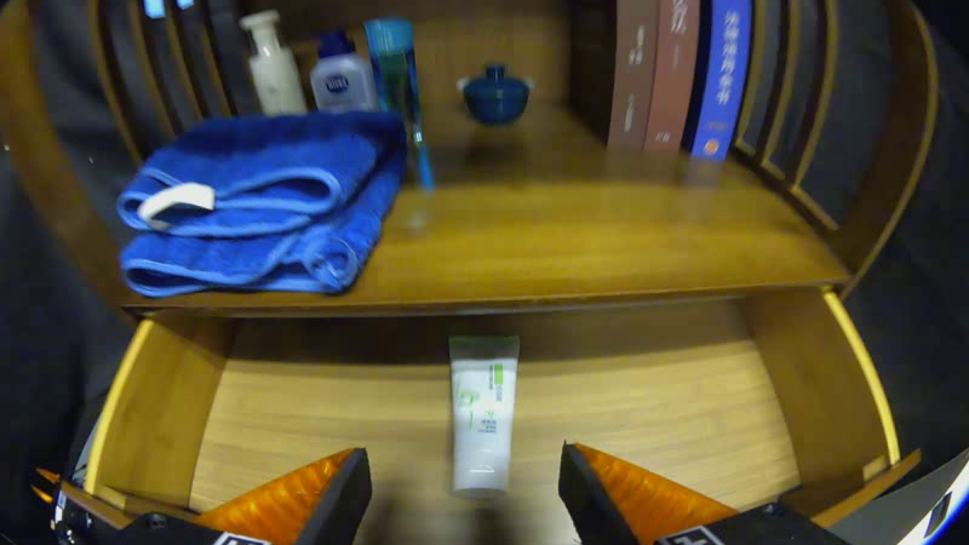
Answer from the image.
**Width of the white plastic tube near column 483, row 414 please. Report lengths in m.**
0.041

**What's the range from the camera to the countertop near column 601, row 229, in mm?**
233

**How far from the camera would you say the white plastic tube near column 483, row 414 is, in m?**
0.255

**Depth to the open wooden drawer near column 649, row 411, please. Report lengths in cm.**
25.3

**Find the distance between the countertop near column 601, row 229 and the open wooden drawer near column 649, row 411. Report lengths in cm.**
15.2

